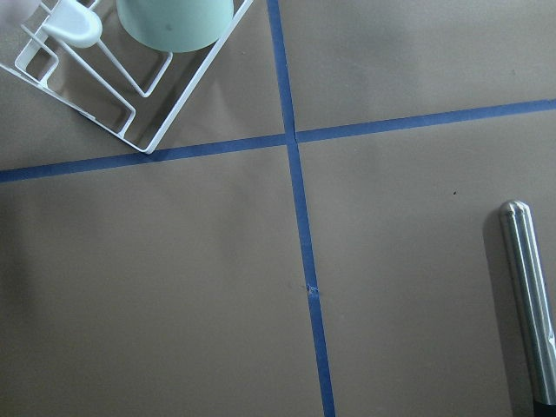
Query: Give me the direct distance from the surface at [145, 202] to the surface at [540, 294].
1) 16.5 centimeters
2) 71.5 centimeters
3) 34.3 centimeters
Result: 3) 34.3 centimeters
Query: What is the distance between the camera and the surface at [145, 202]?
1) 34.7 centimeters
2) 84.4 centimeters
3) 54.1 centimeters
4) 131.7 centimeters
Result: 1) 34.7 centimeters
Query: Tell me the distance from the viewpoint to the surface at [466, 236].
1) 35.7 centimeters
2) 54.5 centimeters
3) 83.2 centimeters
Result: 1) 35.7 centimeters
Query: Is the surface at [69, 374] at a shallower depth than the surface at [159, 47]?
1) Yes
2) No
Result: 2) No
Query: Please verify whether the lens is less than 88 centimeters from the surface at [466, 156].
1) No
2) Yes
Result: 2) Yes
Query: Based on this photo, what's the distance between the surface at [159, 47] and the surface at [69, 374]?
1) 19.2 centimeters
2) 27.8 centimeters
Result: 2) 27.8 centimeters
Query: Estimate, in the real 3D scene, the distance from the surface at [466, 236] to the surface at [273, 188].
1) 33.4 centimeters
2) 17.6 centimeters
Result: 2) 17.6 centimeters
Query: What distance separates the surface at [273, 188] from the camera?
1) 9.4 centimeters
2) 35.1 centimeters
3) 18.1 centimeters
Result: 2) 35.1 centimeters
